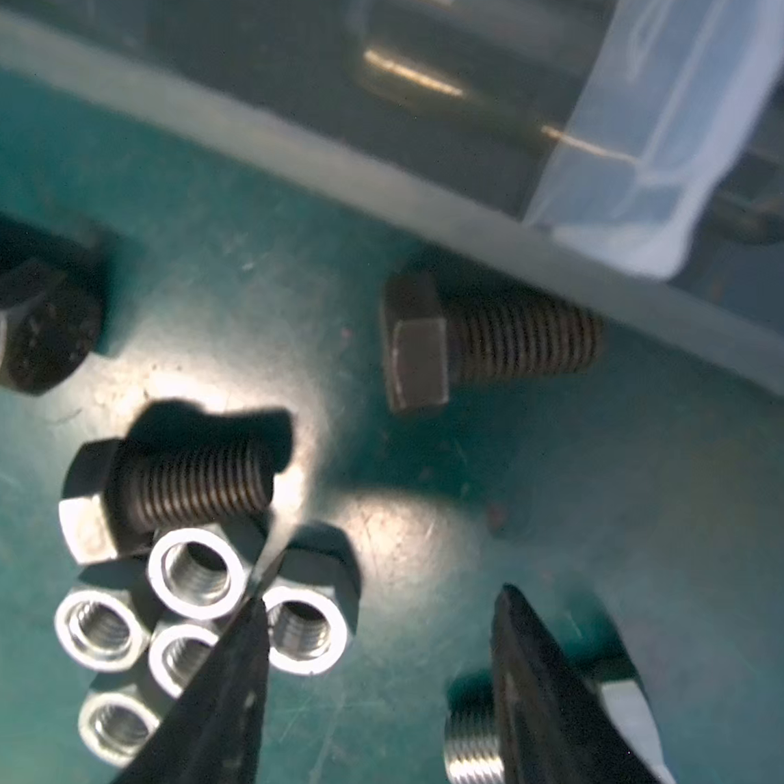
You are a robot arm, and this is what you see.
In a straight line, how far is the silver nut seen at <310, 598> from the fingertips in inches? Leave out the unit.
0.8
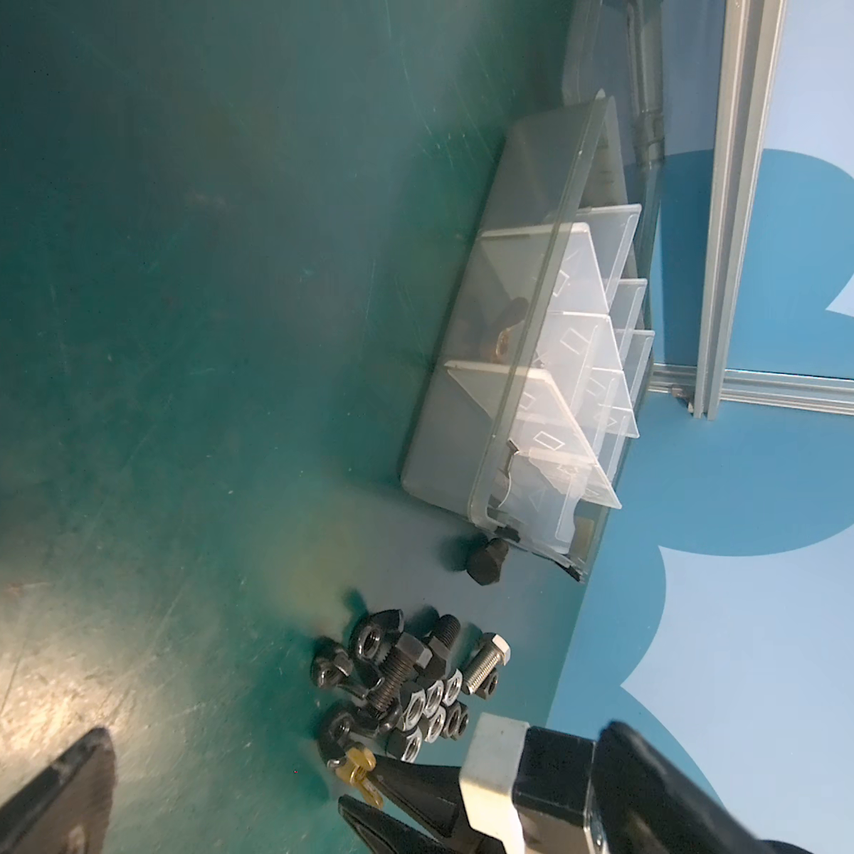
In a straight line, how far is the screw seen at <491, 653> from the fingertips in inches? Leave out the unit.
12.5
